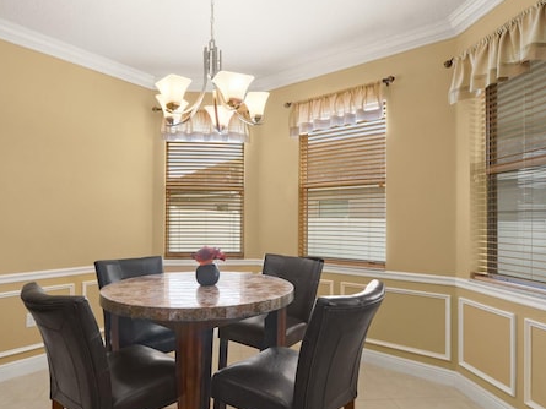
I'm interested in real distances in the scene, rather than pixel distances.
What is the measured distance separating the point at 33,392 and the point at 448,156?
11.8 feet

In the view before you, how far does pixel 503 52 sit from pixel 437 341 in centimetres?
212

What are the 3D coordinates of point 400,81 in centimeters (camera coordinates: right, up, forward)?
(107, 104, 324)

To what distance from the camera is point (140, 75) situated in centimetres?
380

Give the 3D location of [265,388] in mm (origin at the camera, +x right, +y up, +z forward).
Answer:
(-35, -787, 1603)

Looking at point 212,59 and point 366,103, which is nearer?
point 212,59

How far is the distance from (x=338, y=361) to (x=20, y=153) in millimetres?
2905

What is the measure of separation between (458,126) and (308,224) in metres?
1.59

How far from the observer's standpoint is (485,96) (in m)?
2.82

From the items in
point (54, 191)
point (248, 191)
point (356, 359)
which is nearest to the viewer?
point (356, 359)

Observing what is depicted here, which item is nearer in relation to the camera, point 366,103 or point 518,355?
point 518,355

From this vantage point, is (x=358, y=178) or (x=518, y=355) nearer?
(x=518, y=355)

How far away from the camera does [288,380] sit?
1.67m

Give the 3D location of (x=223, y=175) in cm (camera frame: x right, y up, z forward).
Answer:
(-55, 32, 412)

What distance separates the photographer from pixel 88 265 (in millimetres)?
3403

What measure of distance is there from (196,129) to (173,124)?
65.9 inches

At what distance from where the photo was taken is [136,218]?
380 centimetres

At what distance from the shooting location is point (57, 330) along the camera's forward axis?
1442mm

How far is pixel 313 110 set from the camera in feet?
12.0

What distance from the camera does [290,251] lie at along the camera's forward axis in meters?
3.84

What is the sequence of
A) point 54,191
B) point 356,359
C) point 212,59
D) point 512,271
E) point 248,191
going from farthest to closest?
1. point 248,191
2. point 54,191
3. point 512,271
4. point 212,59
5. point 356,359

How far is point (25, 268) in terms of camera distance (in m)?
2.96

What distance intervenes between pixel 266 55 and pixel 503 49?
1.92m
